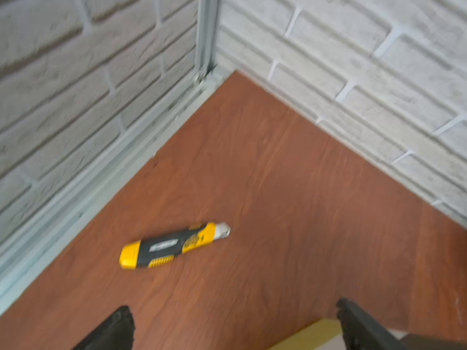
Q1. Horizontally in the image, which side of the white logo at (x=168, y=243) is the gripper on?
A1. right

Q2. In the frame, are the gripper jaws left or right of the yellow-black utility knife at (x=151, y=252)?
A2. right

